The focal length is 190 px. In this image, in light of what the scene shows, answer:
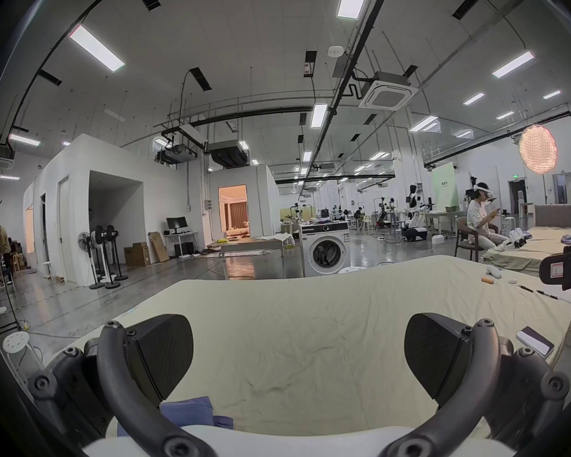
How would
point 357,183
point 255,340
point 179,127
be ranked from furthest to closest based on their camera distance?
1. point 357,183
2. point 179,127
3. point 255,340

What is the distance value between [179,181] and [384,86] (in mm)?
6908

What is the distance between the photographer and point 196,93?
4.92 metres

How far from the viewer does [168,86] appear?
416.5cm

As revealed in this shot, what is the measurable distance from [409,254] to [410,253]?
0.227 ft

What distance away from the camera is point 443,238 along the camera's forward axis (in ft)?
11.78

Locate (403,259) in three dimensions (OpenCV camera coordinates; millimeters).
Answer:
(2202, 611, 3107)

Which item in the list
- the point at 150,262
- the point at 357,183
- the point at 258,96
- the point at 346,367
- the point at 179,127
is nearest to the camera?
the point at 346,367

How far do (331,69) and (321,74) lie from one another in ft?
1.29

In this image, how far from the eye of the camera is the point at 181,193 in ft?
21.01

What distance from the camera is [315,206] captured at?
8.57 m

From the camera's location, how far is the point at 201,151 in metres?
6.51

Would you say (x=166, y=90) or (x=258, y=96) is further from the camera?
(x=258, y=96)

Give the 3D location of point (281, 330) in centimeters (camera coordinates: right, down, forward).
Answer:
(-1.9, 35.7, 61.2)

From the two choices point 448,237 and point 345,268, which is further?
point 448,237

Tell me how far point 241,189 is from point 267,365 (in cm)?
764.7

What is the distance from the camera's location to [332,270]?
2322mm

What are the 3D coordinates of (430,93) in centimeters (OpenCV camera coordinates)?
(556.0, -522.3, 465.7)

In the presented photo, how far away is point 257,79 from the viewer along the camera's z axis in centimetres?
470.4

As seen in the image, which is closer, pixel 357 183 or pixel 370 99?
pixel 370 99

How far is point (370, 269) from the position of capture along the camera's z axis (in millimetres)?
1151

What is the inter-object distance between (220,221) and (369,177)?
6.77 m

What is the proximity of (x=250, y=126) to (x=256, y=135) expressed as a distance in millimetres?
661
